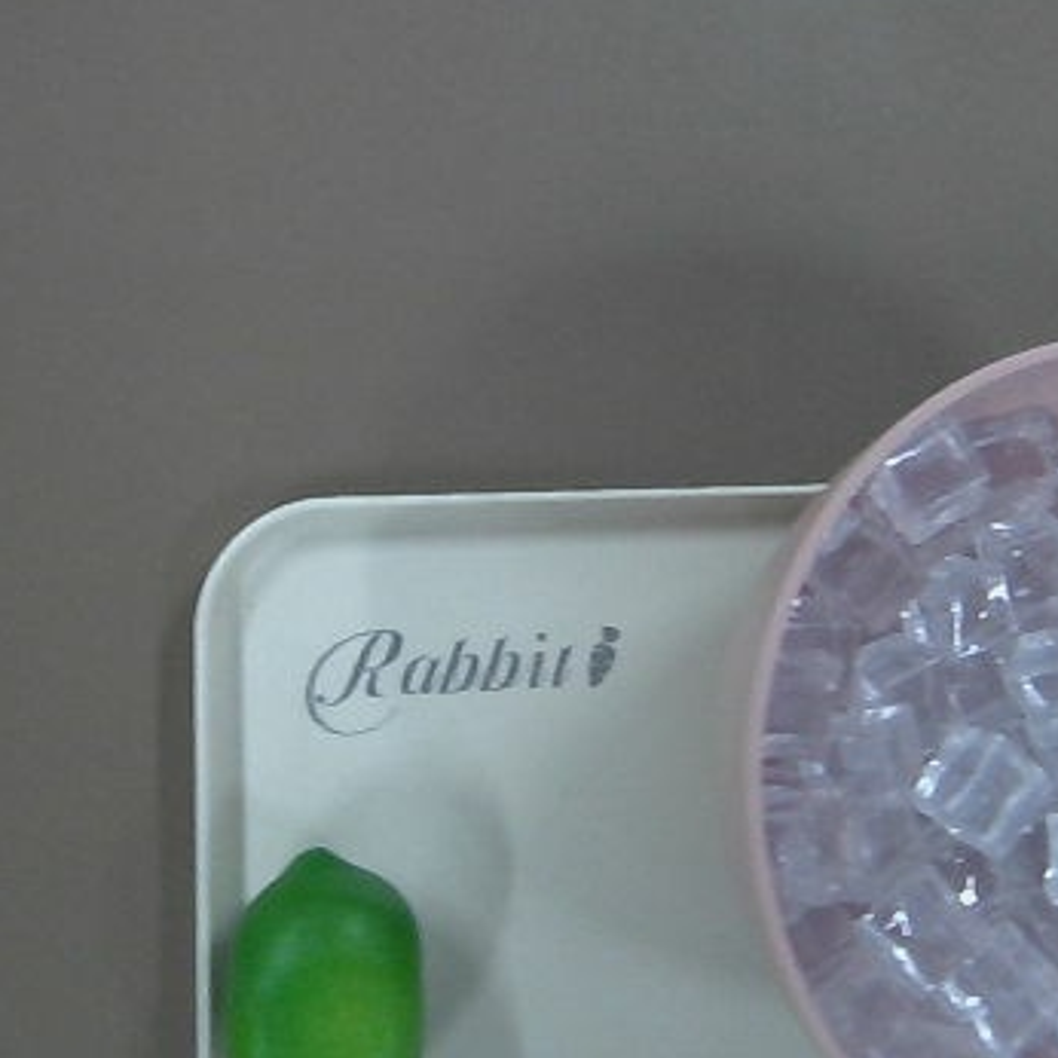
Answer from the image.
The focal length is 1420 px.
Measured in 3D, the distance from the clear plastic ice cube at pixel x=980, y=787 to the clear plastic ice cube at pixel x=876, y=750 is 3.1cm.
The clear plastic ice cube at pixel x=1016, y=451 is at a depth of 36.5cm.
